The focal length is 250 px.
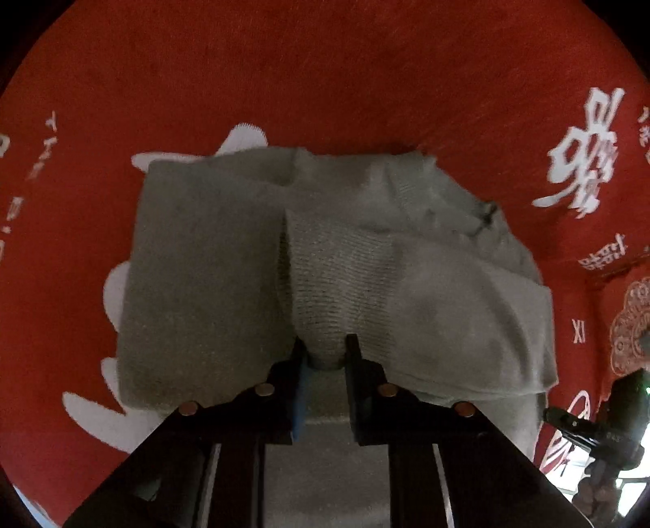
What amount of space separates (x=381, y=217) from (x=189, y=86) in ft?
0.61

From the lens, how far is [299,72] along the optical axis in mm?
132

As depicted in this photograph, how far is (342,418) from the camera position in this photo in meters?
0.12

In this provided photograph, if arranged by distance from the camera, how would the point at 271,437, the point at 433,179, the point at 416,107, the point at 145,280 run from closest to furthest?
1. the point at 271,437
2. the point at 145,280
3. the point at 416,107
4. the point at 433,179

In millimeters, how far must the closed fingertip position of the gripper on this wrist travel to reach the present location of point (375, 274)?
49

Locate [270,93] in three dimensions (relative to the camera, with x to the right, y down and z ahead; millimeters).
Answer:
(-41, -135, 146)

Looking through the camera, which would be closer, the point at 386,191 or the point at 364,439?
the point at 364,439

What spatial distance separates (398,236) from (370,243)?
0.03m

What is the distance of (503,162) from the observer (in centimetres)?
17.9

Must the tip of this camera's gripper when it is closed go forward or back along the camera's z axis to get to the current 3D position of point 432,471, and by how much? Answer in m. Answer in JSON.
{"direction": "back", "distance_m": 0.084}

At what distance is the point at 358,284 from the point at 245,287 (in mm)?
63

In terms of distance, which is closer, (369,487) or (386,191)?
(369,487)

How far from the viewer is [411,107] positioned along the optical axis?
15.2 cm

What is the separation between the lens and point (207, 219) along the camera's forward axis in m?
0.14

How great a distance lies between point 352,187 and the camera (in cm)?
17.4

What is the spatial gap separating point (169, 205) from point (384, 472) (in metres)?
0.23

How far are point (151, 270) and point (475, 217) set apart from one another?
300 millimetres

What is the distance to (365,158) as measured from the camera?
0.18m

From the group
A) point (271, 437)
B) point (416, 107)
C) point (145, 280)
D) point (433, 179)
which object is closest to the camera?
point (271, 437)

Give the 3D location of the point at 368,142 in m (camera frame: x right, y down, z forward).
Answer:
(0.035, -0.111, 0.186)

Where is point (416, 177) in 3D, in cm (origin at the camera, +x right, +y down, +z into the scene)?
(7.7, -8.4, 19.3)

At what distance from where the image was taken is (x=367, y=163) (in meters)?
0.18

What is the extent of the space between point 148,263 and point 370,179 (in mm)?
163

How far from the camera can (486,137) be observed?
0.16 m

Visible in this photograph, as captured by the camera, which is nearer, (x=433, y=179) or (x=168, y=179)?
(x=168, y=179)

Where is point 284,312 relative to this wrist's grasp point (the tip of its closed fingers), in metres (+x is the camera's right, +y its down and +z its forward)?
(-0.022, -0.016, 0.000)

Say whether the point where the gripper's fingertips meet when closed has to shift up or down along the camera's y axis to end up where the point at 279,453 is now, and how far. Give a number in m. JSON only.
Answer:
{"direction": "down", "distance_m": 0.073}
